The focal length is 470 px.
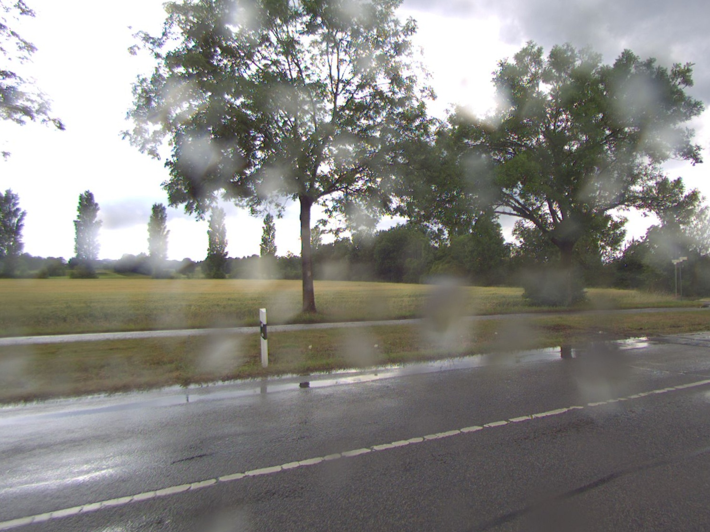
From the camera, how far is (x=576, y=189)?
67.1 feet

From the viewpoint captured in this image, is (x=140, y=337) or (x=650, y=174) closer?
(x=140, y=337)

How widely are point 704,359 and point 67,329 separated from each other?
48.8 feet

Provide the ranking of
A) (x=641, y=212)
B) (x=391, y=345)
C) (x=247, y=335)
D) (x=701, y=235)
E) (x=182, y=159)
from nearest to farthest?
(x=391, y=345) < (x=247, y=335) < (x=182, y=159) < (x=641, y=212) < (x=701, y=235)

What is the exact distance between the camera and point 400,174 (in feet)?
51.0

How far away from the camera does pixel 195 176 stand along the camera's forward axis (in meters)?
13.5

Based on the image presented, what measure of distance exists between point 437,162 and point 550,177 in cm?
826

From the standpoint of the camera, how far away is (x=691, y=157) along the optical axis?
19617mm

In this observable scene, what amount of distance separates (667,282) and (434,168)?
175ft

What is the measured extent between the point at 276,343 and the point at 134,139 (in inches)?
390

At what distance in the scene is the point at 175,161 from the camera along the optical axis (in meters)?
13.9

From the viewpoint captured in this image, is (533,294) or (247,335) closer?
(247,335)

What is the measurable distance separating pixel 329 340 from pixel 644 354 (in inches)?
246

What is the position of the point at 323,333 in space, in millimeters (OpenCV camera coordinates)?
(-788, 1607, 11699)

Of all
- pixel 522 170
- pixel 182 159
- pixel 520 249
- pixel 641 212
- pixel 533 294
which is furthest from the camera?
pixel 520 249

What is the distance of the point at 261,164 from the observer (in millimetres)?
11552

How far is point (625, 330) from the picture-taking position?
39.4 ft

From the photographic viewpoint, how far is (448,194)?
21582mm

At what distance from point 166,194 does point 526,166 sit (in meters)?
13.4

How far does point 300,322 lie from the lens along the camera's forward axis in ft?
47.4

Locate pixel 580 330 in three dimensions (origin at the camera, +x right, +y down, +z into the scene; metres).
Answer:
(5.65, 1.55, 11.45)

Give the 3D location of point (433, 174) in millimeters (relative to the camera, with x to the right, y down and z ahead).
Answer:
(2883, -3217, 16969)

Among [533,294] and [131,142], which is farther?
[533,294]
